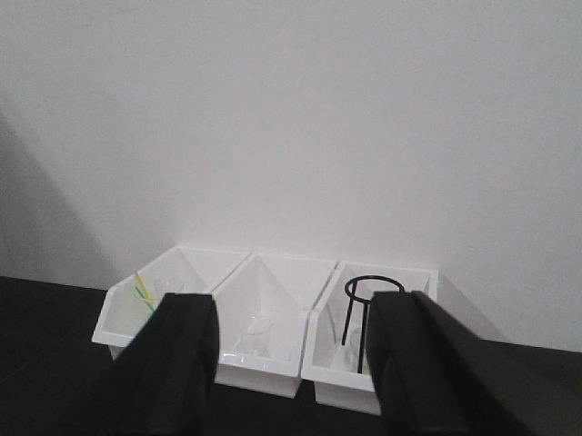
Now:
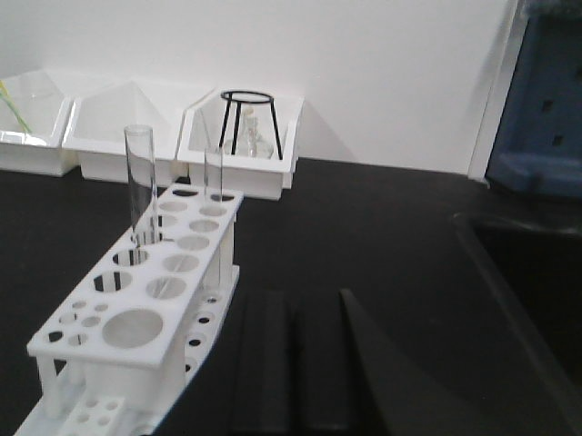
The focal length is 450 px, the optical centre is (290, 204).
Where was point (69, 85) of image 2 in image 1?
[199, 260]
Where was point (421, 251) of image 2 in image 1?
out of view
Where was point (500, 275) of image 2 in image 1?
out of view
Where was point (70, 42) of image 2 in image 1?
[201, 221]
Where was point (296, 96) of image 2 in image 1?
[427, 269]
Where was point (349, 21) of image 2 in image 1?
[486, 193]
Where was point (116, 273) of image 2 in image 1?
out of view
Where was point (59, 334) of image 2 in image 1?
out of view
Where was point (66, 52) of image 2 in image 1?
[198, 230]
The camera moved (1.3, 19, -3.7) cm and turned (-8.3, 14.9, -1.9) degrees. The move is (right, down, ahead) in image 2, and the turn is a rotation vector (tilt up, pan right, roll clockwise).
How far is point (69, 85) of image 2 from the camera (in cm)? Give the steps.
Match in image 1: (199, 260)
Lens distortion: small
Without the rotation = (199, 260) rotated by (8.3, -14.9, 1.9) degrees = (67, 191)
Shift in y = 191 - 85 = 106 px
Pixels from centre = 191 - 204 = -13 px
Depth = (focal length * move down - pixels from centre * move ahead) / shift = (450 * 19 - (-13) * (-3.7)) / 106 = (8550 - 48.1) / 106 = 8501.9 / 106 = 80.2 cm
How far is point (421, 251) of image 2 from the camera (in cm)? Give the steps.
Match in image 1: out of view, so can't triangulate
Estimated depth ~ 54.6 cm
